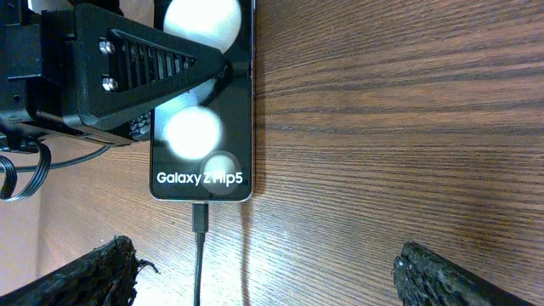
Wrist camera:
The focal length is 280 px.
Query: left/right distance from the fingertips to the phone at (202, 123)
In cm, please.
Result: 4.3 cm left, roughly.
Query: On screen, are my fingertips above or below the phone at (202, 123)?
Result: In the 2D image, the fingertips are below the phone at (202, 123).
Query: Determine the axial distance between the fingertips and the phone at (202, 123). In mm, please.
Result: Approx. 96 mm.
